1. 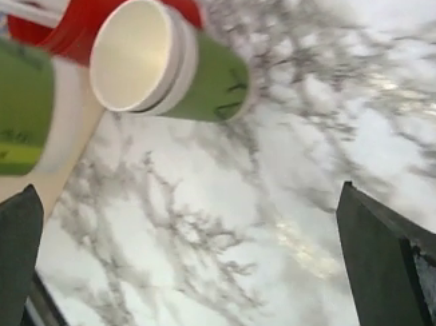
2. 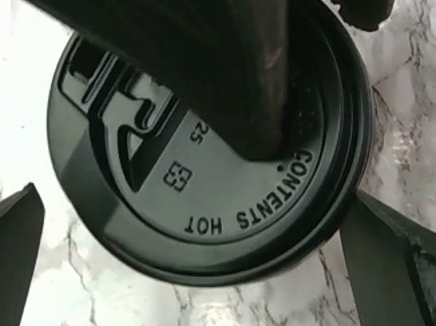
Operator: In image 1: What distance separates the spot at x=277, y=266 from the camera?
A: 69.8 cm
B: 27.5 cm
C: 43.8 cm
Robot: C
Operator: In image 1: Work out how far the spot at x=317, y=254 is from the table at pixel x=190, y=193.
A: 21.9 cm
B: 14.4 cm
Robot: B
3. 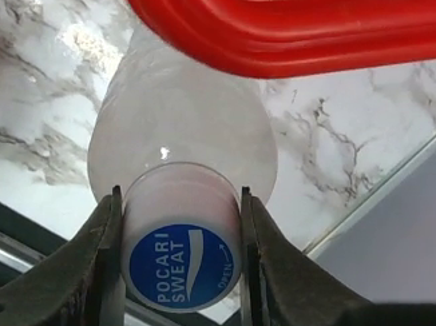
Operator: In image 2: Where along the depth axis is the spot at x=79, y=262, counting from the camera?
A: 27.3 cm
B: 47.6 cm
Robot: A
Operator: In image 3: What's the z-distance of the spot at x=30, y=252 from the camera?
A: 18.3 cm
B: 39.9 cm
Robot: B
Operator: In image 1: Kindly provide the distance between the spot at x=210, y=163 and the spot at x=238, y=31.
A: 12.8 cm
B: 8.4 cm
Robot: A
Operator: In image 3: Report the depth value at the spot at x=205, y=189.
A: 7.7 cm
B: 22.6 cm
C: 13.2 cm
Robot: C
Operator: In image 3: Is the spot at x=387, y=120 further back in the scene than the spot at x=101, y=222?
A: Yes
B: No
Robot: A
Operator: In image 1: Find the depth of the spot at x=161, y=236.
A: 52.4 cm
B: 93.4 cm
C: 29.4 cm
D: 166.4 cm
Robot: A
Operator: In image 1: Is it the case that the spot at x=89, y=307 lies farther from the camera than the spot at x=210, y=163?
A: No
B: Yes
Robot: B
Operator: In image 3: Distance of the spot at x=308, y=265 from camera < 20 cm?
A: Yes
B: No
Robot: A
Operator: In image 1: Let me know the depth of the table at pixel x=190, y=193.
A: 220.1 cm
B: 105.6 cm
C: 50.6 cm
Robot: C
